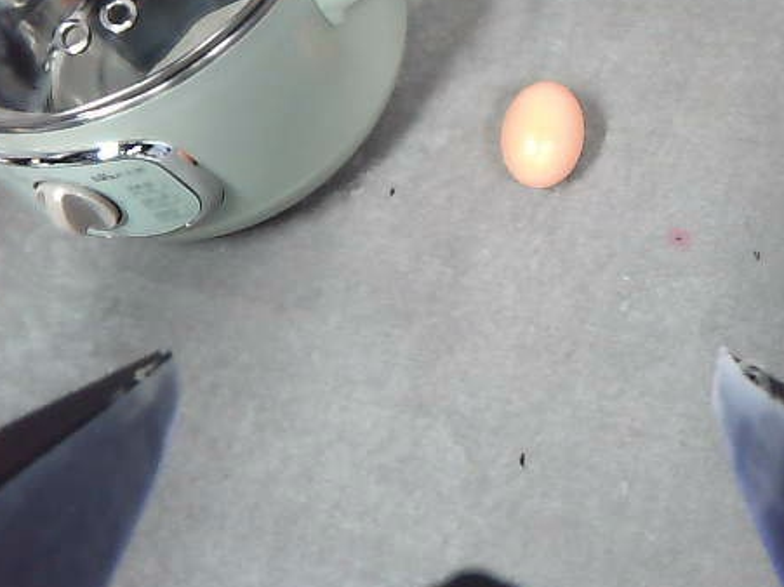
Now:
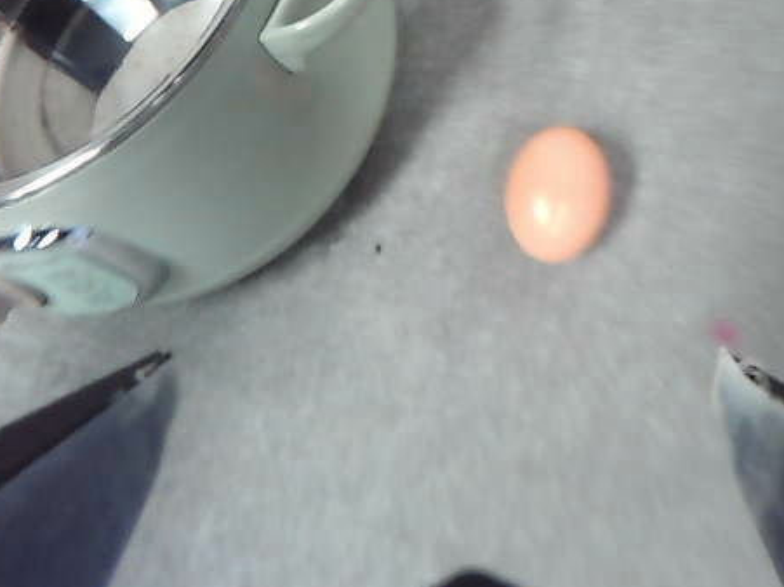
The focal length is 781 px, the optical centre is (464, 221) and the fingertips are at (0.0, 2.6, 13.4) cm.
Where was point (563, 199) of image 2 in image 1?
[548, 136]
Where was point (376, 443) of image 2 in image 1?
[395, 339]
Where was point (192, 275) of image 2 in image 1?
[241, 200]
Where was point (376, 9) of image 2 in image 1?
out of view
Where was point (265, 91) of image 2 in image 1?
[312, 40]
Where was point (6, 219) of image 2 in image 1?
[90, 135]
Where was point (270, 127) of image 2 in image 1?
[313, 71]
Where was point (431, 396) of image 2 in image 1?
[440, 302]
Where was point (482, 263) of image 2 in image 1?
[480, 196]
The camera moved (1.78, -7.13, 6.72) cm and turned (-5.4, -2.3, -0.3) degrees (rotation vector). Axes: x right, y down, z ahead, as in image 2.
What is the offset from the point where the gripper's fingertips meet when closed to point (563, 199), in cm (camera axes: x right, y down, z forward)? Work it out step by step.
In image 1: (548, 136)
Lens distortion: small
With the camera's turn undone = (548, 136) rotated by (5.4, 2.3, 0.3) degrees = (582, 60)
Shift in y = 60 - 199 = -139 px
Pixels from centre = 60 - 221 = -161 px
Depth = (focal length * move down - pixels from centre * move ahead) / shift = (781 * (-7.13) - (-161) * 6.72) / (-139) = (-5568.53 - (-1081.92)) / (-139) = -4486.61 / (-139) = 32.3 cm
Right of the camera = (x - centre x) * depth / focal length = (563 - 464) * 32.3 / 781 = 4.1 cm
Down from the camera = (y - centre y) * depth / focal length = (199 - 221) * 32.3 / 781 = -0.9 cm
From the fingertips = (right, down, depth) - fingertips = (4.1, -0.9, 32.3) - (0.0, 2.6, 13.4) = (4.1, -3.5, 18.9) cm
Between the fingers? no
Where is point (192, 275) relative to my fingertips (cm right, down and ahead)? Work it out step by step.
In image 1: (241, 200)
Lens distortion: small
With the camera's turn undone = (241, 200) rotated by (5.4, 2.3, 0.3) degrees = (273, 125)
Shift in y = 125 - 275 = -150 px
Pixels from centre = 125 - 221 = -96 px
Depth = (focal length * move down - pixels from centre * move ahead) / shift = (781 * (-7.13) - (-96) * 6.72) / (-150) = (-5568.53 - (-645.12)) / (-150) = -4923.41 / (-150) = 32.8 cm
Right of the camera = (x - centre x) * depth / focal length = (192 - 464) * 32.8 / 781 = -11.4 cm
Down from the camera = (y - centre y) * depth / focal length = (275 - 221) * 32.8 / 781 = 2.3 cm
From the fingertips = (right, down, depth) - fingertips = (-11.4, 2.3, 32.8) - (0.0, 2.6, 13.4) = (-11.4, -0.3, 19.4) cm
Between the fingers? no
